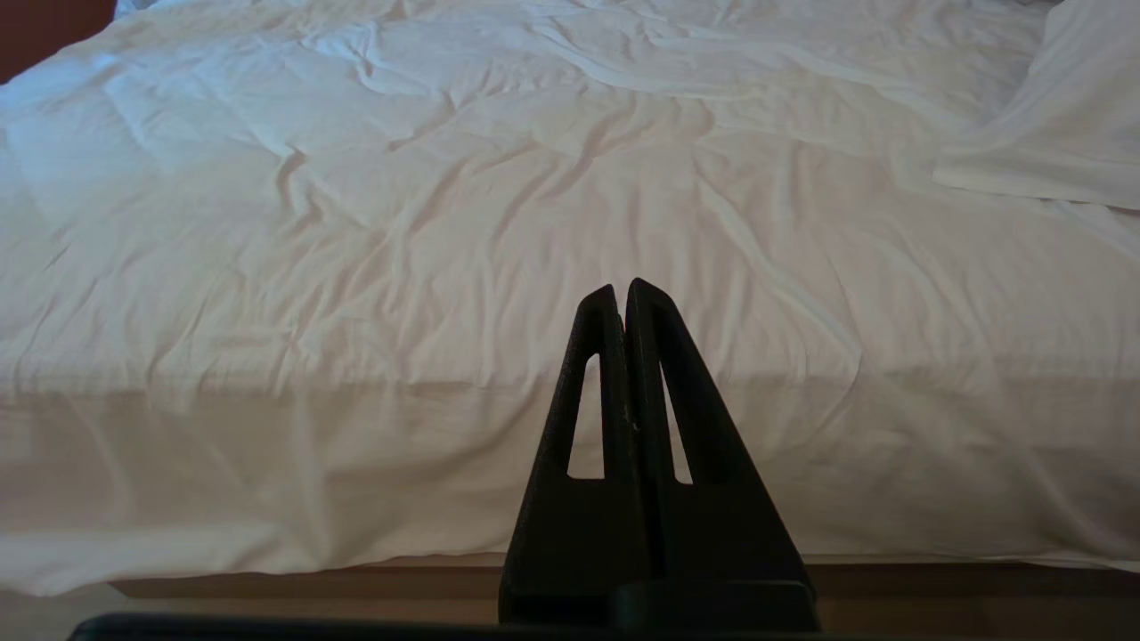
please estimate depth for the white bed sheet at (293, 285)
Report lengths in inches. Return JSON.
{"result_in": 18.2}

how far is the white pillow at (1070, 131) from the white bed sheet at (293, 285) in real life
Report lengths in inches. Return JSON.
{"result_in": 26.0}

